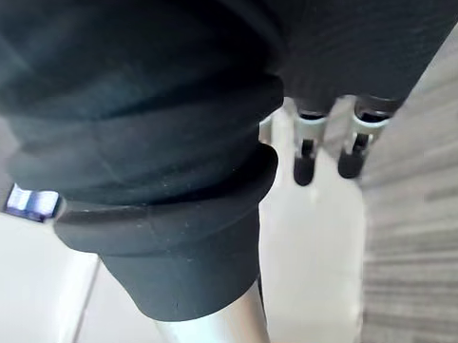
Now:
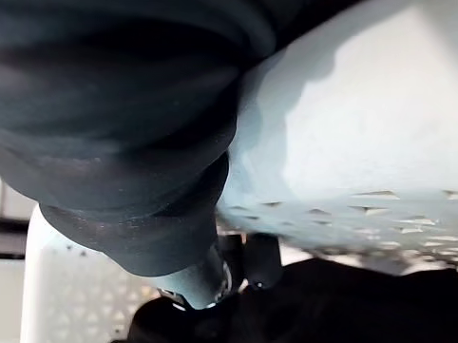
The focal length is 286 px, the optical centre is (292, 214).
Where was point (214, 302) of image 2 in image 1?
on the gripper
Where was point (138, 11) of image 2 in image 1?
on the gripper
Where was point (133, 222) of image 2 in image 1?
moved
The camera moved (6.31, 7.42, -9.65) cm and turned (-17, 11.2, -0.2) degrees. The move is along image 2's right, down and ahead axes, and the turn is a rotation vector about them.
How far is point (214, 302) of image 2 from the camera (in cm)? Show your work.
Match in image 1: it moves with the camera, so can't triangulate
Estimated depth ≈ 10.3 cm
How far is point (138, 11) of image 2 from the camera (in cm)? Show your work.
Match in image 1: it moves with the camera, so can't triangulate
Estimated depth ≈ 4.2 cm
